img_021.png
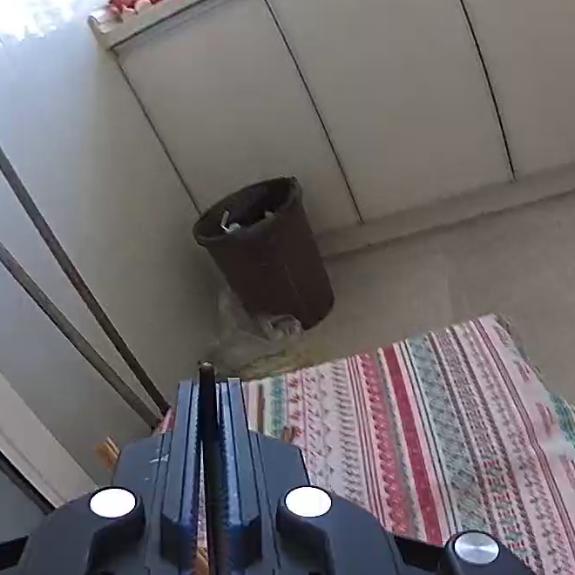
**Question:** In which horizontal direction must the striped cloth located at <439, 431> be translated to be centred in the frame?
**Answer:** left

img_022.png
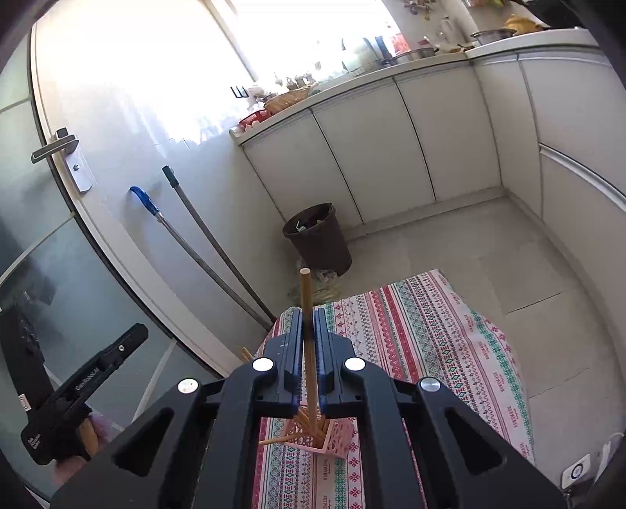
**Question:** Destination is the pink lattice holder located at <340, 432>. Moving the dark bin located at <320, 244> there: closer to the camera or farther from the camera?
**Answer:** closer

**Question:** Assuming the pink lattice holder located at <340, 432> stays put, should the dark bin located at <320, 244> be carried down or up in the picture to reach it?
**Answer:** down

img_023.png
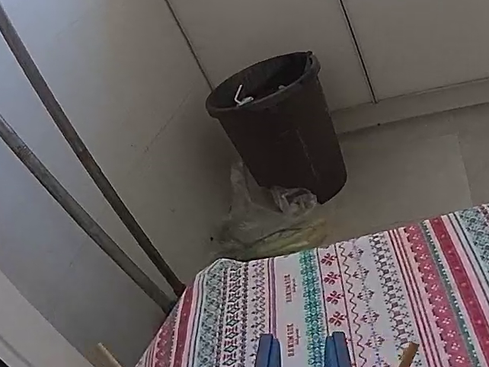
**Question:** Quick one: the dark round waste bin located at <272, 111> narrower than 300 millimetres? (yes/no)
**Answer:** yes

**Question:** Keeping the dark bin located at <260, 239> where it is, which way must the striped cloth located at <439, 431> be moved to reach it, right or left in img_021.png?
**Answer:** left

